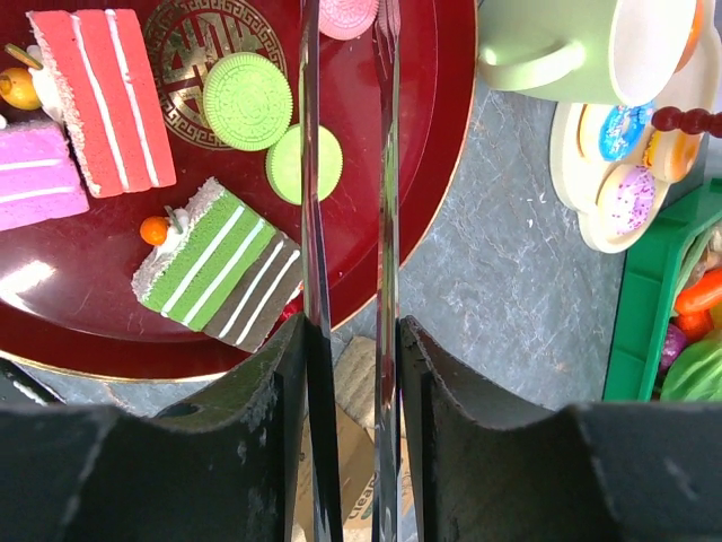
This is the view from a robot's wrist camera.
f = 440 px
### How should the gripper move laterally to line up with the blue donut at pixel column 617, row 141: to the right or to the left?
right

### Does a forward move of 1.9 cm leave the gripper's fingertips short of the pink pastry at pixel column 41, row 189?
yes

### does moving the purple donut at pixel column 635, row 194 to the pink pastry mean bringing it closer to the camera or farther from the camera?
closer

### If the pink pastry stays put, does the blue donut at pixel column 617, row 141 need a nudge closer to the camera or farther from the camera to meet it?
closer

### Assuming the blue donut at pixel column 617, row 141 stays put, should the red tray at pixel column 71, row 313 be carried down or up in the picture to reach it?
up

